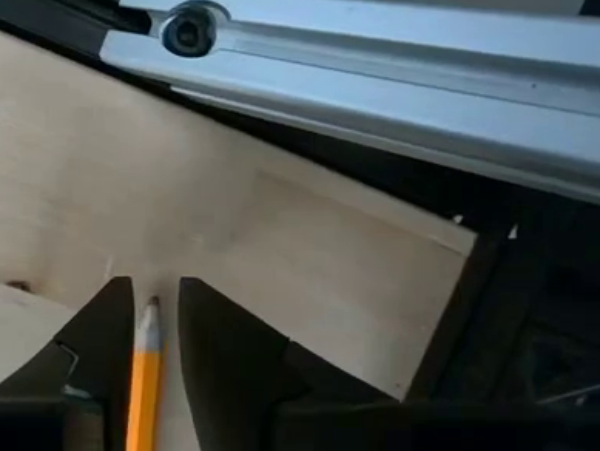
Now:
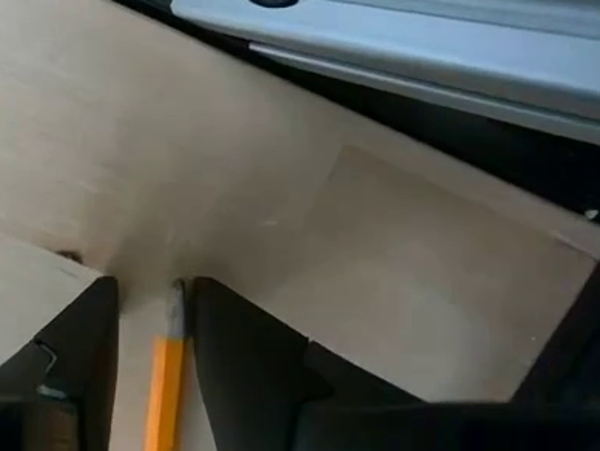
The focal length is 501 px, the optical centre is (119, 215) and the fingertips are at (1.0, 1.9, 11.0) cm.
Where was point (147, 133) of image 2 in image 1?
[83, 168]
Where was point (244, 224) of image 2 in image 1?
[175, 247]
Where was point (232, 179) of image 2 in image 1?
[162, 206]
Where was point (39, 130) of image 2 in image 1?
out of view
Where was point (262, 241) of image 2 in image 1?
[194, 261]
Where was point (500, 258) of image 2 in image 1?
[394, 261]
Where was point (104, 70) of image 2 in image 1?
[41, 111]
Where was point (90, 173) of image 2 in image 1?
[35, 209]
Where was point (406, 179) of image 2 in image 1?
[311, 198]
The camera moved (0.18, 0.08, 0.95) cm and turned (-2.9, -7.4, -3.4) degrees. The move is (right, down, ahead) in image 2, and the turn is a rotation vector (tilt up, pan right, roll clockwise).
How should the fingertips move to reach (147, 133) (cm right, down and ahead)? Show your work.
Same point in image 1: (83, 168)
Lens distortion: small
Without the rotation = (83, 168) rotated by (2.9, 7.4, 3.4) degrees = (151, 142)
Parallax in y = 142 - 133 = 9 px, too small to triangulate
Depth ≈ 10.2 cm
Right of the camera = (x - centre x) * depth / focal length = (147 - 119) * 10.2 / 501 = 0.6 cm
Down from the camera = (y - centre y) * depth / focal length = (133 - 215) * 10.2 / 501 = -1.7 cm
From the fingertips = (right, down, depth) - fingertips = (0.6, -1.7, 10.2) - (1.0, 1.9, 11.0) = (-0.4, -3.6, -0.8) cm
Between the fingers? no
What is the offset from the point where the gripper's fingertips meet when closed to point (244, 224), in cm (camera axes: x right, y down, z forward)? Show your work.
Same point in image 1: (175, 247)
Lens distortion: small
Without the rotation = (175, 247) rotated by (2.9, 7.4, 3.4) degrees = (240, 227)
Parallax in x = 240 - 244 = -4 px, too small to triangulate
Depth ≈ 10.7 cm
Right of the camera = (x - centre x) * depth / focal length = (244 - 119) * 10.7 / 501 = 2.7 cm
Down from the camera = (y - centre y) * depth / focal length = (224 - 215) * 10.7 / 501 = 0.2 cm
From the fingertips = (right, down, depth) - fingertips = (2.7, 0.2, 10.7) - (1.0, 1.9, 11.0) = (1.7, -1.7, -0.3) cm
Between the fingers? maybe
